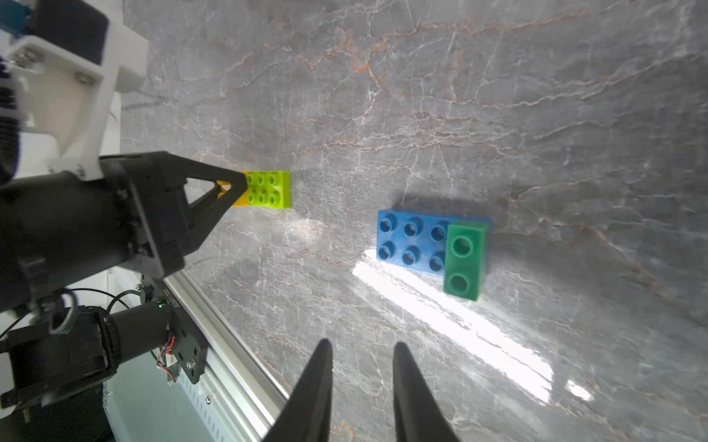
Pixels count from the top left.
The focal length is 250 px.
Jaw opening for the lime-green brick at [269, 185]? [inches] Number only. 1.2
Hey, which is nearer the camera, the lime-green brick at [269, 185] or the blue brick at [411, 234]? blue brick
